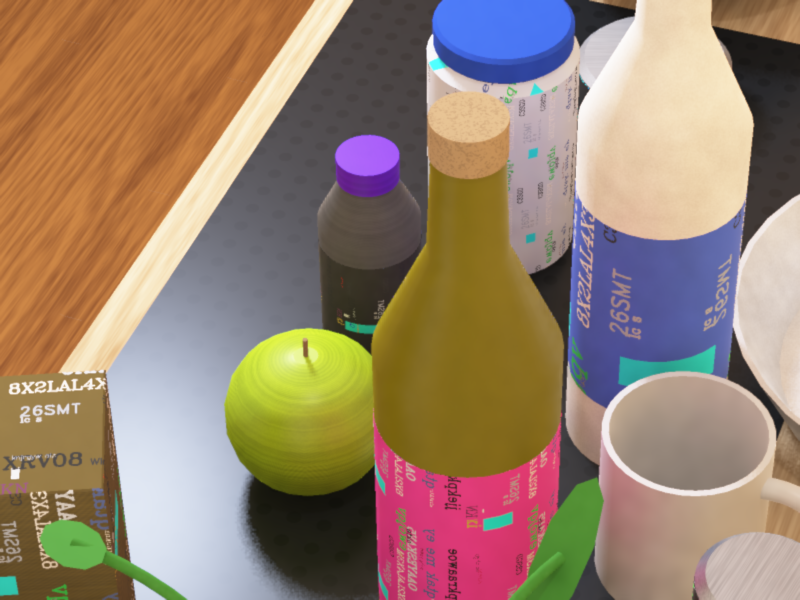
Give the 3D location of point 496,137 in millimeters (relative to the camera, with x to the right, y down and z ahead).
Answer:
(35, -59, 907)

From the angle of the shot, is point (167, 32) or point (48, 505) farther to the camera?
point (167, 32)

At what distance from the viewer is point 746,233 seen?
1.321 metres

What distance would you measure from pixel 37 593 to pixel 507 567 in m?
0.191

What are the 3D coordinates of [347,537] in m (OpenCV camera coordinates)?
(-0.024, 0.110, 1.168)

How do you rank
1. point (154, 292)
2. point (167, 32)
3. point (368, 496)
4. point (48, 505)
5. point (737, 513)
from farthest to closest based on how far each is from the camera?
point (167, 32), point (154, 292), point (368, 496), point (737, 513), point (48, 505)

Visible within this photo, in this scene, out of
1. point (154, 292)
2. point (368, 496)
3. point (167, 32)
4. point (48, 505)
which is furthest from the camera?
point (167, 32)

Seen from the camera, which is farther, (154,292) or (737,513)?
(154,292)

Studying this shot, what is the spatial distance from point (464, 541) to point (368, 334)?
8.98 inches

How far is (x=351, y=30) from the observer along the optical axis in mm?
1457

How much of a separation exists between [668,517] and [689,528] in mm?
11

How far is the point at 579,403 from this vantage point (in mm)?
1188

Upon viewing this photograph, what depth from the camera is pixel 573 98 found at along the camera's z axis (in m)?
1.238

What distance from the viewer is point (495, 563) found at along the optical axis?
1.026 meters

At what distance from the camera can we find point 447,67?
48.11 inches

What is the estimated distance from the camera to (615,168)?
1.075 m

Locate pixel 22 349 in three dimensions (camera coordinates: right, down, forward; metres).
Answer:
(-0.336, 0.044, 2.236)

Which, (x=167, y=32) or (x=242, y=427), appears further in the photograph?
(x=167, y=32)

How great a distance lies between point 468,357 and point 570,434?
264mm

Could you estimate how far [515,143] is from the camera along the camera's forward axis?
123.0cm

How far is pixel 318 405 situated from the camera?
1.139 metres

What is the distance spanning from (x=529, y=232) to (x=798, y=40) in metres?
0.264

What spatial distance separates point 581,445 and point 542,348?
238 mm
